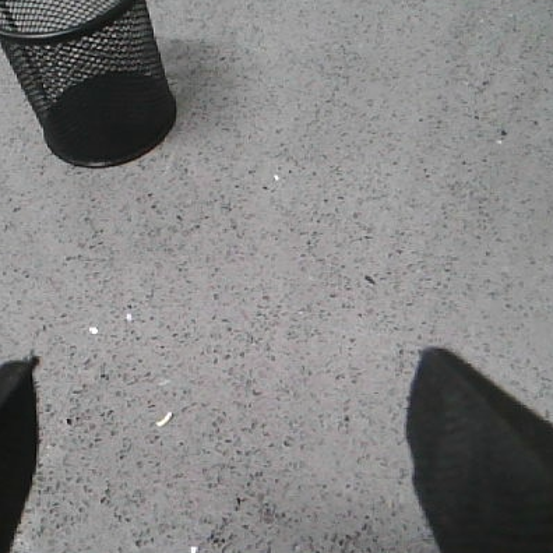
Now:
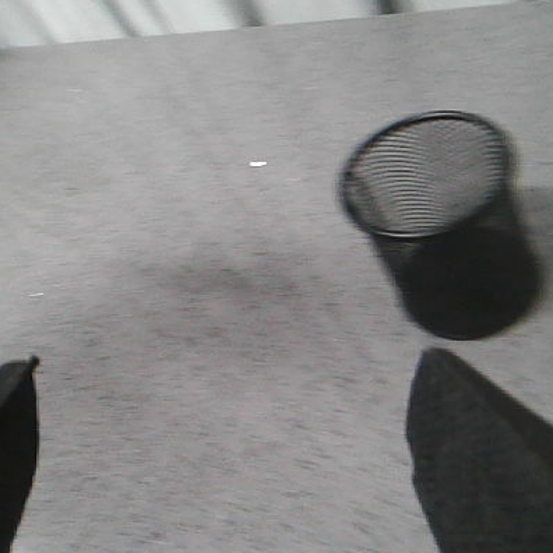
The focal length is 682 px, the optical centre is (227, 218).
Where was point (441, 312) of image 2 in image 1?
[79, 137]
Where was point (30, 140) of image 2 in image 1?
out of view
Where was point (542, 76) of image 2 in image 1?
out of view
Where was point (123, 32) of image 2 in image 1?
out of view
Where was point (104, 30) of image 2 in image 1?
out of view
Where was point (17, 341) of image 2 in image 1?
out of view
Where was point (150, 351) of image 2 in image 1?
out of view
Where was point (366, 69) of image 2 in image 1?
out of view
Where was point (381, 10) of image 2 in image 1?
out of view
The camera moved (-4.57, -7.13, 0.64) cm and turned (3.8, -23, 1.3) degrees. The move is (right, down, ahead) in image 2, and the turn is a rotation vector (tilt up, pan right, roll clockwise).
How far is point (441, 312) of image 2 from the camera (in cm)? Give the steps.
Same point in image 1: (79, 137)
Lens distortion: small
With the camera's turn undone = (79, 137) rotated by (-3.8, 23, -1.3) degrees = (355, 184)
Disparity in y = 184 - 312 = -128 px
Pixels from centre = 184 - 218 = -34 px
Depth = (focal length * move down - pixels from centre * move ahead) / disparity = (682 * (-7.13) - (-34) * 0.64) / (-128) = (-4862.66 - (-21.76)) / (-128) = -4840.9 / (-128) = 37.8 cm
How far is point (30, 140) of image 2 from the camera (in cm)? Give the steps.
Same point in image 1: out of view, so can't triangulate
Depth by eye: about 78.8 cm
